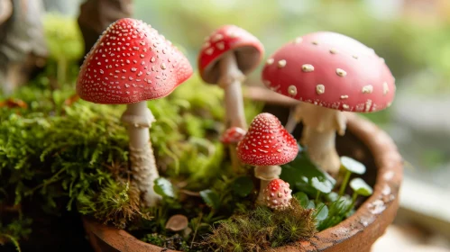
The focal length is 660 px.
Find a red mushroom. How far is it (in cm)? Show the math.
Pixel: (133, 85)
Opposite edges: (125, 18), (147, 205)
Span in pixels = sqrt((147 - 125)^2 + (205 - 18)^2) = 188 px
Real span ≈ 10.1 cm
Distance = focal length * real span / span in pixels = 660 * 10.1 / 188 = 35.5 cm
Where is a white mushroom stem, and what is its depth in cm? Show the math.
Pixel: (142, 150)
Opposite edges: (135, 103), (150, 206)
Span in pixels = sqrt((150 - 135)^2 + (206 - 103)^2) = 104 px
Real span ≈ 6.2 cm
Distance = focal length * real span / span in pixels = 660 * 6.2 / 104 = 39.3 cm
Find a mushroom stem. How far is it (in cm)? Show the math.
Pixel: (233, 99)
Opposite edges: (229, 52), (238, 172)
Span in pixels = sqrt((238 - 229)^2 + (172 - 52)^2) = 120 px
Real span ≈ 8.0 cm
Distance = focal length * real span / span in pixels = 660 * 8.0 / 120 = 44.0 cm
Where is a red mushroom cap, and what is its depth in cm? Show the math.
Pixel: (331, 73)
Opposite edges: (267, 60), (394, 85)
Span in pixels = sqrt((394 - 267)^2 + (85 - 60)^2) = 129 px
Real span ≈ 7.4 cm
Distance = focal length * real span / span in pixels = 660 * 7.4 / 129 = 37.9 cm
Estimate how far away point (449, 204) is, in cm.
56.9
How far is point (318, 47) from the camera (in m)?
0.38
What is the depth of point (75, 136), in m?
0.41
